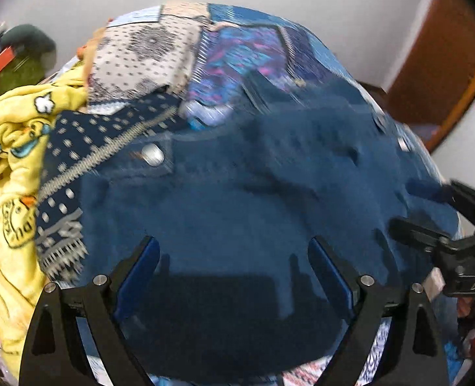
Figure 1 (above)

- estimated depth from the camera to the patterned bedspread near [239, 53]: 337 millimetres
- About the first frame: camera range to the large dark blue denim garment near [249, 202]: 173 millimetres
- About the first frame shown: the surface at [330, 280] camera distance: 80 millimetres
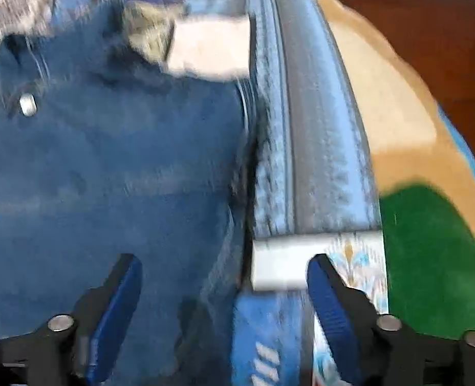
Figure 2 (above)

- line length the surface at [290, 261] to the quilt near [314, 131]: 98 millimetres
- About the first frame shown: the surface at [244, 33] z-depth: 358 millimetres
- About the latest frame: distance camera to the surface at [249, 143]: 227 millimetres
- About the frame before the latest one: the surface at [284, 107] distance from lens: 179 millimetres
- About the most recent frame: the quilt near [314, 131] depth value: 223 millimetres
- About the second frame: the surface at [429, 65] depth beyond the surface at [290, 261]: 833 millimetres
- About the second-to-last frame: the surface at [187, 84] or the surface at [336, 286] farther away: The surface at [187, 84]
